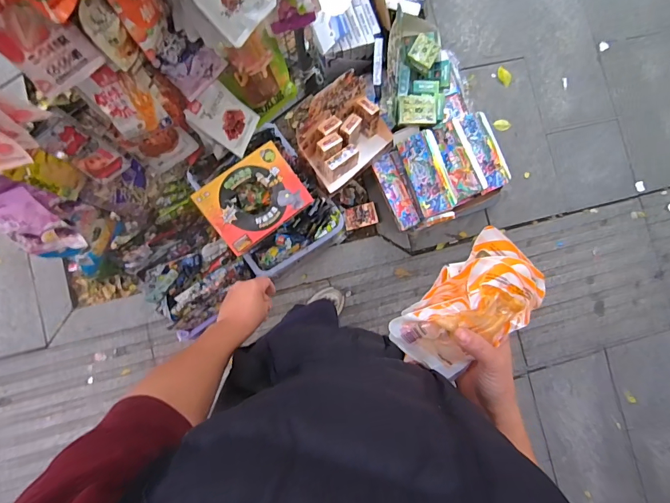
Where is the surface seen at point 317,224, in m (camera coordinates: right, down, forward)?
(-0.047, -0.082, 1.228)

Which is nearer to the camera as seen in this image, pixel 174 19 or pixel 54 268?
pixel 174 19

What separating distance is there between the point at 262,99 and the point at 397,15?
0.483 meters

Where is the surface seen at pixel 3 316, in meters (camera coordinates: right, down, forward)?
(-1.049, 0.207, 1.393)

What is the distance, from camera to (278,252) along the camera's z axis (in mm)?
1179

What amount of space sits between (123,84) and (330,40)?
713mm

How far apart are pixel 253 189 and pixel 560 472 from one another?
4.657ft

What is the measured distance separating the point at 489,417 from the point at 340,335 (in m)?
0.207

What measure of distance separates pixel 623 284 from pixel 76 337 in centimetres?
193.1

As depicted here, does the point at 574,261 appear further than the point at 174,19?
Yes

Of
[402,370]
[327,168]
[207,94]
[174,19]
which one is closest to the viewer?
[402,370]

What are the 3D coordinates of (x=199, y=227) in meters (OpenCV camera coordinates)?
(-0.404, -0.073, 1.264)

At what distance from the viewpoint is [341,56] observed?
1.312 metres

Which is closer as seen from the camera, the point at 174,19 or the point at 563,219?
the point at 174,19

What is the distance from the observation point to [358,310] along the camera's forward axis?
1.402m

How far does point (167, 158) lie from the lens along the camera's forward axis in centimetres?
108.6

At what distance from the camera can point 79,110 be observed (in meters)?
0.877

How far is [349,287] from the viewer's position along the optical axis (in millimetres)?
1418

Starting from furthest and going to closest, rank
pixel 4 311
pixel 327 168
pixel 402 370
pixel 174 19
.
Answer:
pixel 4 311 > pixel 327 168 > pixel 174 19 > pixel 402 370

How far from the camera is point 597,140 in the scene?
1471 millimetres

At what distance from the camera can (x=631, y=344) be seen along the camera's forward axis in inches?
56.24

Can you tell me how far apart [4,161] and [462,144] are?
1102 mm

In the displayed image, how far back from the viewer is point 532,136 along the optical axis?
57.86 inches
